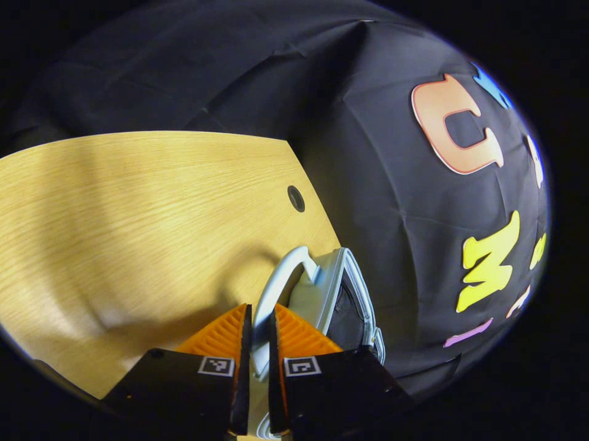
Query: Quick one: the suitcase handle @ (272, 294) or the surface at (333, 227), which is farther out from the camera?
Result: The surface at (333, 227)
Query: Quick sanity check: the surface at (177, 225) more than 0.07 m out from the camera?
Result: Yep
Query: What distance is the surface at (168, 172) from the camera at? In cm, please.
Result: Around 12.9 cm
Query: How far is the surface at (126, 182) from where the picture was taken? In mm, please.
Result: Around 94 mm
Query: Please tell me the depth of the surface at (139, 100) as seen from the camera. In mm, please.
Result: Around 275 mm
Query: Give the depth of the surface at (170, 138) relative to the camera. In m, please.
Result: Around 0.139 m
